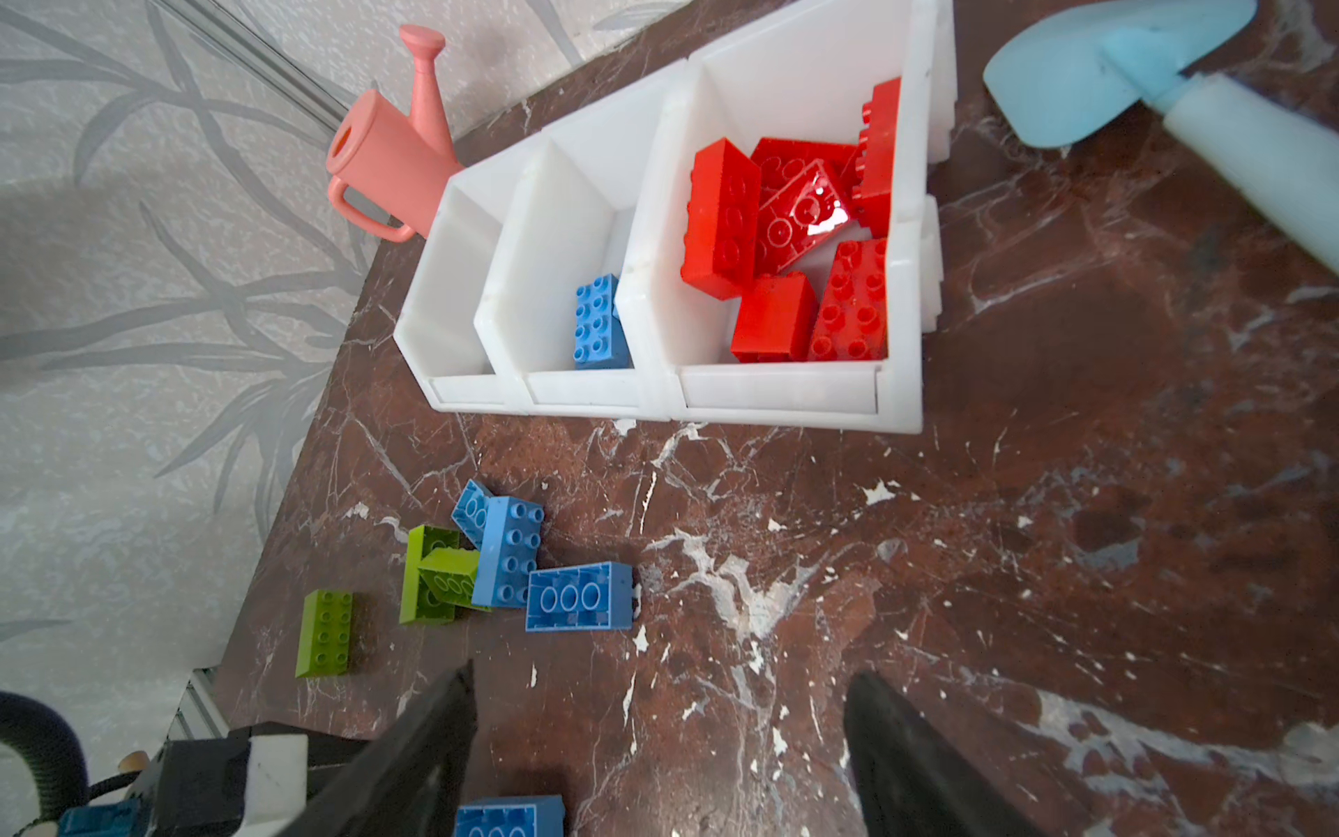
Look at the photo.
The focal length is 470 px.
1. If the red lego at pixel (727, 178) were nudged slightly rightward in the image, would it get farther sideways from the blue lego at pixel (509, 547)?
Yes
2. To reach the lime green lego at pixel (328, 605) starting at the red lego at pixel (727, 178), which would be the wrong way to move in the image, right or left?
Right
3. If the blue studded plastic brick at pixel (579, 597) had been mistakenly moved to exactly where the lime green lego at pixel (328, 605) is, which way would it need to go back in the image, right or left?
Right
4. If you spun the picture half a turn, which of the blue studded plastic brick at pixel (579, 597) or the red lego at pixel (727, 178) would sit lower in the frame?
The red lego
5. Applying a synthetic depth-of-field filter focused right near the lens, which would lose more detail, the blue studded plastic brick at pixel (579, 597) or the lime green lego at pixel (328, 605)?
The lime green lego
